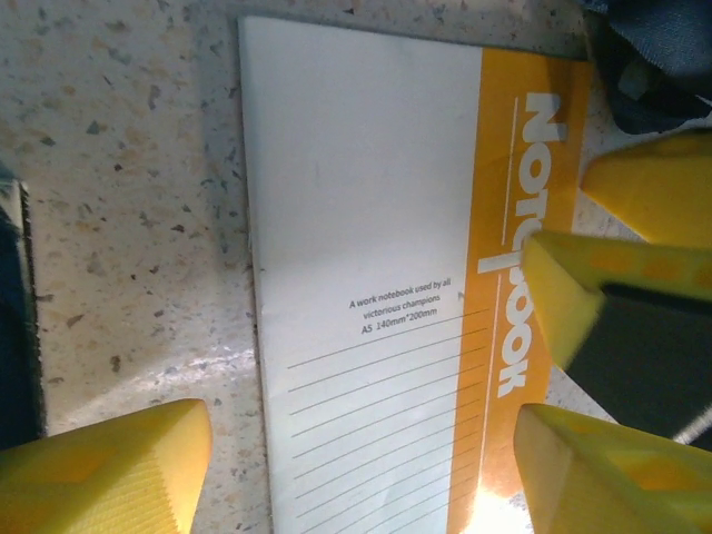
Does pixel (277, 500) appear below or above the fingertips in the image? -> Below.
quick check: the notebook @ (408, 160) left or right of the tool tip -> right
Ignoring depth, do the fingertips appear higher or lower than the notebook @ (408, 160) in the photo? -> Lower.
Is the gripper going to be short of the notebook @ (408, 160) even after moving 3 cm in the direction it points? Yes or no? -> Yes.
